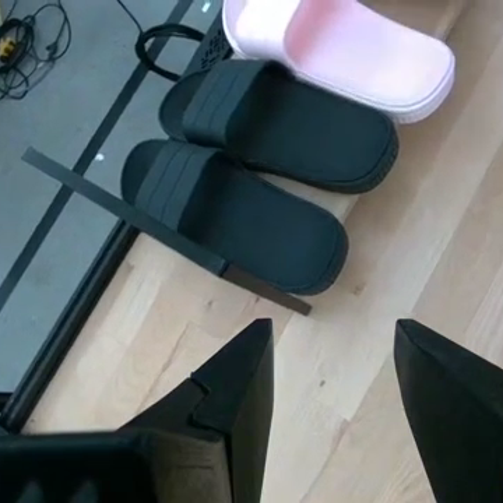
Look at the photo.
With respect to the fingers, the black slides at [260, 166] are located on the left.
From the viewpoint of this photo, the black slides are 404 mm away.
